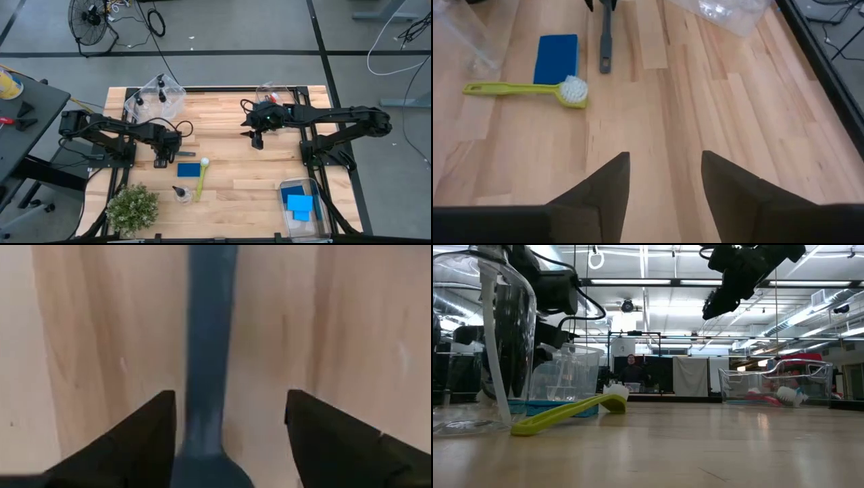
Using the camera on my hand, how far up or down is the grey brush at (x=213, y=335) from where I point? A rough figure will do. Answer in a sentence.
The TCP, moving up or down in the tool frame to center on the grey brush at (x=213, y=335), needs to go 0.02 m up.
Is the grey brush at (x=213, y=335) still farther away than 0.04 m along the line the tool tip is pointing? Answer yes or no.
No.
